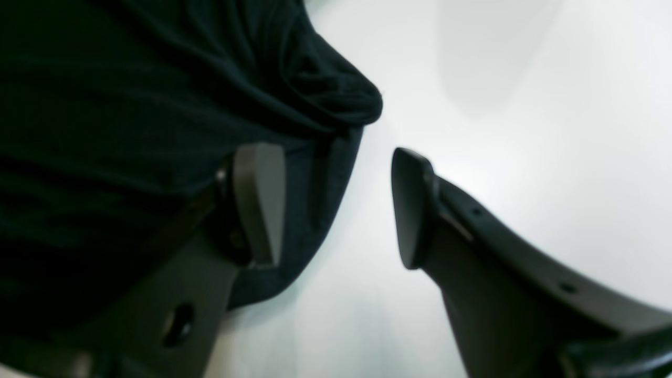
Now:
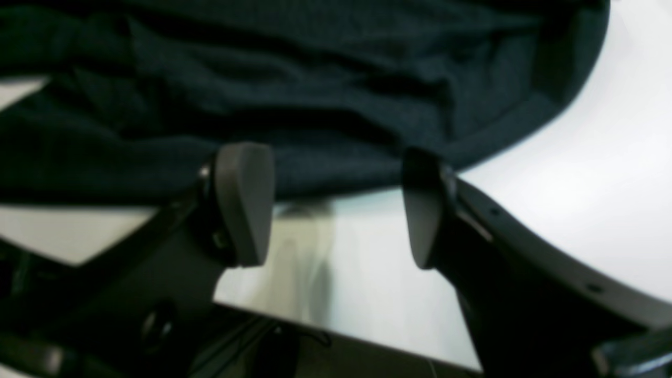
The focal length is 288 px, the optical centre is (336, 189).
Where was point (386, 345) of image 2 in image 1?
out of view
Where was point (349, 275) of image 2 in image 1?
out of view
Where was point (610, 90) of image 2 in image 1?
[368, 203]
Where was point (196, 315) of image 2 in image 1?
on the gripper
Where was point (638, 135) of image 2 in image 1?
[387, 242]
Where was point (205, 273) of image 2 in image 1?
on the gripper
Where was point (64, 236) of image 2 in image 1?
out of view
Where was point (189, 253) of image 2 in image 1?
on the gripper
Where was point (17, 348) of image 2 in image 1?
on the gripper
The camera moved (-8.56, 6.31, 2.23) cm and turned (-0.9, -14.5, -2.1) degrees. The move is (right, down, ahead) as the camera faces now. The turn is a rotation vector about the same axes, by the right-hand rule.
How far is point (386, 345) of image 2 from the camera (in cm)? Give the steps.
Same point in image 1: out of view, so can't triangulate
Estimated depth ≈ 13.2 cm
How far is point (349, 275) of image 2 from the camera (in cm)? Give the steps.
Same point in image 1: out of view, so can't triangulate
Estimated depth ≈ 13.9 cm
